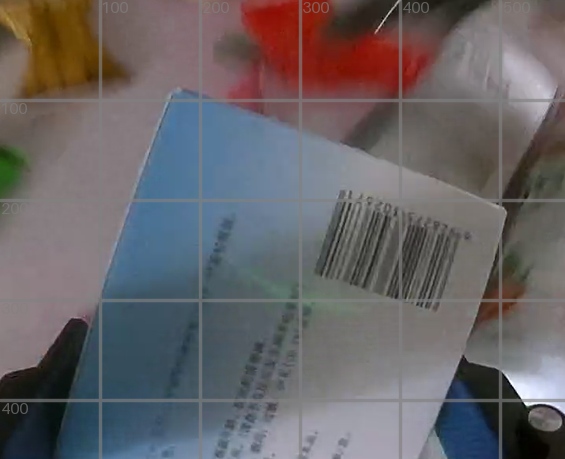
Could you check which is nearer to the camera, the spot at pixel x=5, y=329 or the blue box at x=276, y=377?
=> blue box at x=276, y=377
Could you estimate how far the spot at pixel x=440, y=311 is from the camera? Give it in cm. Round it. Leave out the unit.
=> 9
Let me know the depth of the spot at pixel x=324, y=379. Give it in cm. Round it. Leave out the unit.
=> 8
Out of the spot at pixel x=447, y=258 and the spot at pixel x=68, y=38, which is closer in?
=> spot at pixel x=447, y=258
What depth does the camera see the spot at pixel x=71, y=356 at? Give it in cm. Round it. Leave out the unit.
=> 9
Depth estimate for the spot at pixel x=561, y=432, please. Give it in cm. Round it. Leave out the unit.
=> 7
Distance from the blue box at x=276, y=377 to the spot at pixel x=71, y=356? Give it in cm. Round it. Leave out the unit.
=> 4
